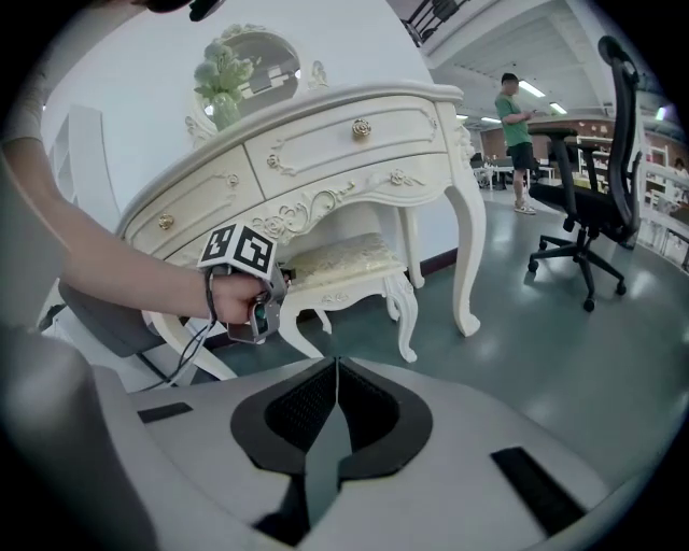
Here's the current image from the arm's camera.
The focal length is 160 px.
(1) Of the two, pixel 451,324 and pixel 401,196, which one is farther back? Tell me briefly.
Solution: It's pixel 451,324.
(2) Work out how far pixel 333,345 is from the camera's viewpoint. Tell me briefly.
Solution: I'd estimate 711 mm.
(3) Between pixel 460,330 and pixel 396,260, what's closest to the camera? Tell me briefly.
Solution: Pixel 396,260 is closer to the camera.
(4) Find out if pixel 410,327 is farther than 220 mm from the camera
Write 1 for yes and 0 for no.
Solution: 1
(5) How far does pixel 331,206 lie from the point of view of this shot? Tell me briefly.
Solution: That's 287 mm.
